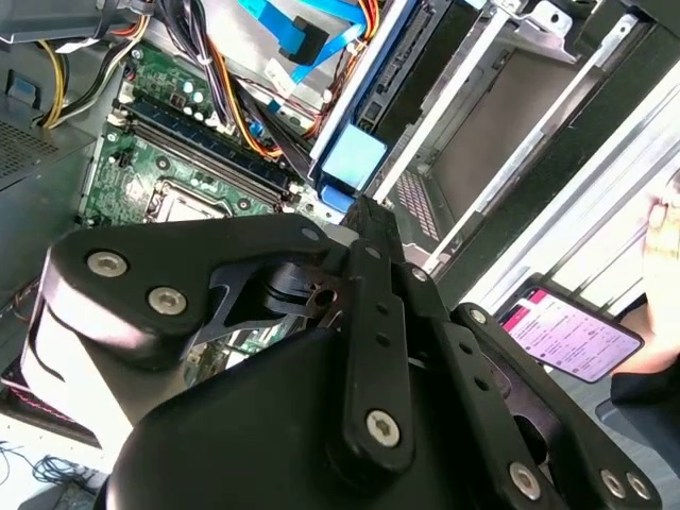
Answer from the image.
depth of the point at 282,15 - 0.151 metres
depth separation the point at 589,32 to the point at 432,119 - 0.032 metres
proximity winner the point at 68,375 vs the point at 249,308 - the point at 68,375
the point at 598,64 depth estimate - 0.167 metres
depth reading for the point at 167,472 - 0.053 metres
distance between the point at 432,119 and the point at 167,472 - 0.179 metres
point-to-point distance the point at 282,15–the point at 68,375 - 0.135 metres
